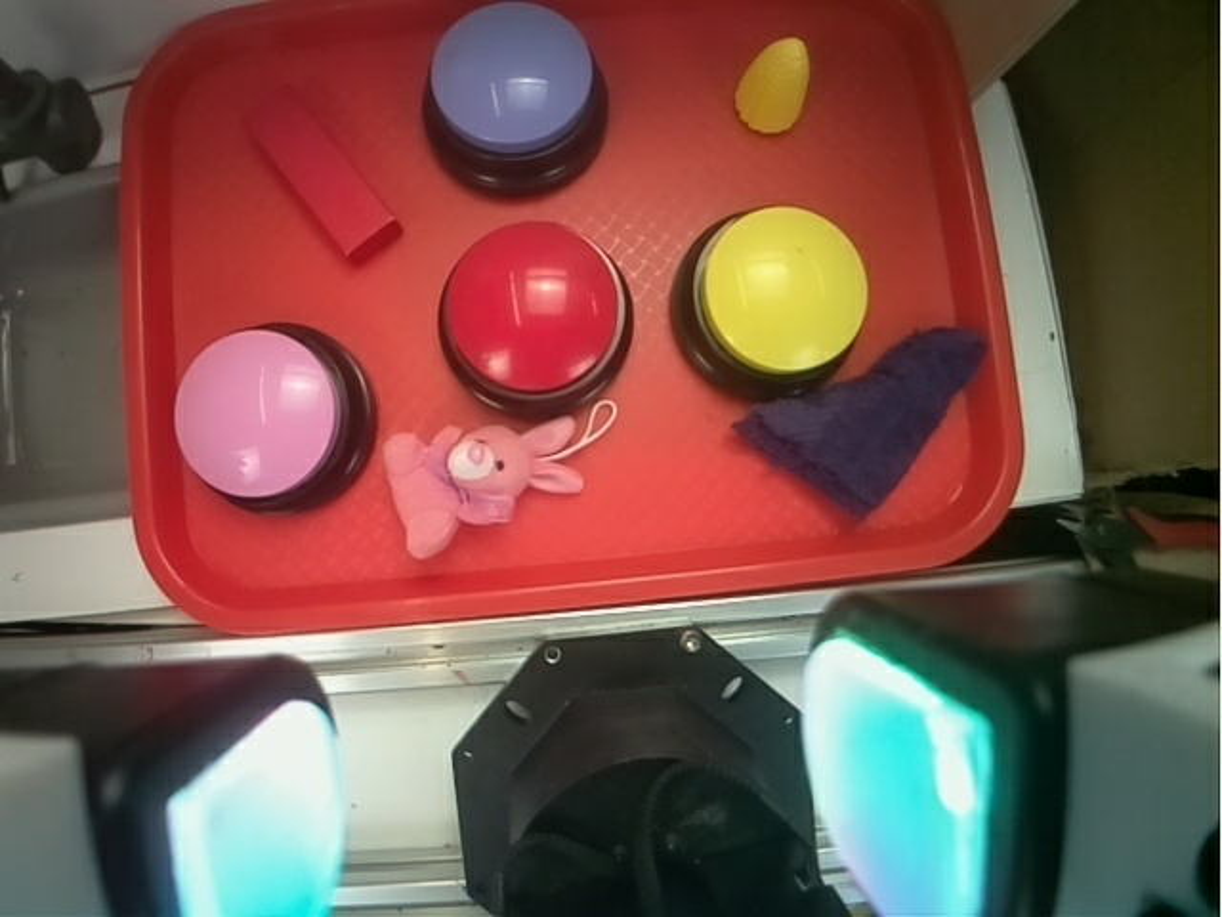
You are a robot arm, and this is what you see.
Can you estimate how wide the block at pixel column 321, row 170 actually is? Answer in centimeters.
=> 2.9 cm
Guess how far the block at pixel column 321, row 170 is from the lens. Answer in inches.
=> 11.2 in
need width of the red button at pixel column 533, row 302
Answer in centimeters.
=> 8.0 cm
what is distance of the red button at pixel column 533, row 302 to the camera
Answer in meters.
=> 0.259 m
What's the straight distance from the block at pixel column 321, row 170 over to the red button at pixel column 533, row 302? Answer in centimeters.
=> 12.4 cm
